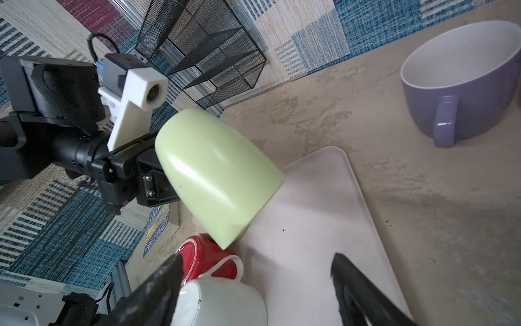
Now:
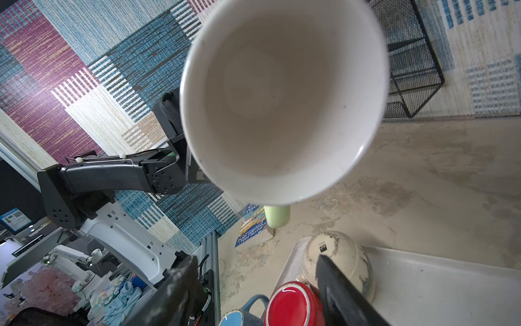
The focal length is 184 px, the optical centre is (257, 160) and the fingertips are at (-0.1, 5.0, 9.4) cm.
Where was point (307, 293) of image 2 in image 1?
[196, 240]
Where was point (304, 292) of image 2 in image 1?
[193, 241]
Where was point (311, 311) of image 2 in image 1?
[199, 250]
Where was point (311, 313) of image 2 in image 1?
[198, 251]
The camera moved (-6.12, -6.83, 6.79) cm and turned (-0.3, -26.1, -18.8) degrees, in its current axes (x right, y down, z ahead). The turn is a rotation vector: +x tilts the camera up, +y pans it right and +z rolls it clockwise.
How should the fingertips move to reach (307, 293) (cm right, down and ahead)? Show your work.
Match in image 1: (196, 240)
Lens distortion: small
With the camera's turn undone = (196, 240) rotated by (0.3, 26.1, 18.8) degrees = (260, 224)
Shift in y = 224 − 293 = -69 px
Pixels from centre = 224 − 160 = 64 px
Depth = (focal length × move down − pixels from centre × move ahead) ÷ shift = (184 × (-6.83) − 64 × 6.79) ÷ (-69) = (-1256.72 − 434.56) ÷ (-69) = -1691.28 ÷ (-69) = 24.5 cm
Right of the camera ≈ 6.7 cm
Down from the camera ≈ 16.6 cm
Offset = (right, down, depth) − fingertips = (6.7, 16.6, 24.5) − (-0.1, 5.0, 9.4) = (6.8, 11.6, 15.1) cm
Between the fingers? no
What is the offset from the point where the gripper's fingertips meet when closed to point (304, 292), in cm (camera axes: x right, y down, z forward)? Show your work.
Match in image 1: (193, 241)
Lens distortion: small
With the camera's turn undone = (193, 241) rotated by (0.3, 26.1, 18.8) degrees = (257, 224)
Shift in y = 224 − 292 = -68 px
Pixels from centre = 224 − 160 = 64 px
Depth = (focal length × move down − pixels from centre × move ahead) ÷ shift = (184 × (-6.83) − 64 × 6.79) ÷ (-68) = (-1256.72 − 434.56) ÷ (-68) = -1691.28 ÷ (-68) = 24.9 cm
Right of the camera ≈ 6.4 cm
Down from the camera ≈ 16.7 cm
Offset = (right, down, depth) − fingertips = (6.4, 16.7, 24.9) − (-0.1, 5.0, 9.4) = (6.5, 11.7, 15.5) cm
Between the fingers? no
